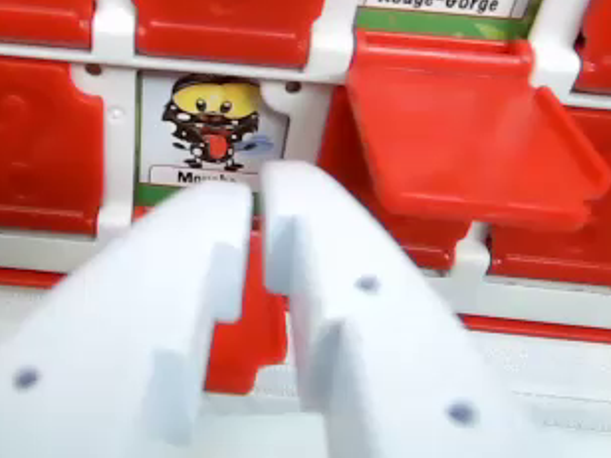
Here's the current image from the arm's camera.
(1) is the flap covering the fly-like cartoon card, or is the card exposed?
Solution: The card is exposed, with its flap flipped down.
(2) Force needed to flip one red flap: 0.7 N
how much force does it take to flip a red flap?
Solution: It takes 0.7 N to flip one red flap.
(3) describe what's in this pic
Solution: A white two-finger gripper is in front of a red and white game board with flip-up flaps and cartoon character cards.
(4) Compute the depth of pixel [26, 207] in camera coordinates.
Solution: 11.8 centimetres
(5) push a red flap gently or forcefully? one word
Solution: Gently
